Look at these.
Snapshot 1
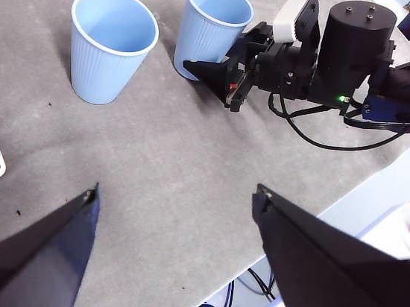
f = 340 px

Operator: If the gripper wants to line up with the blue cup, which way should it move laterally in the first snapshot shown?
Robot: Left
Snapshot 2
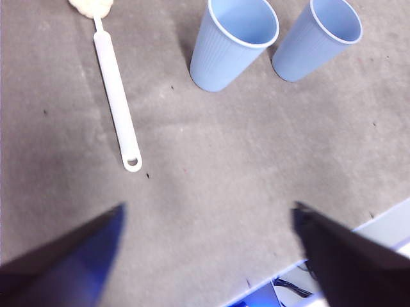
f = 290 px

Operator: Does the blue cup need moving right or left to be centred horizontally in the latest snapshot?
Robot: Left
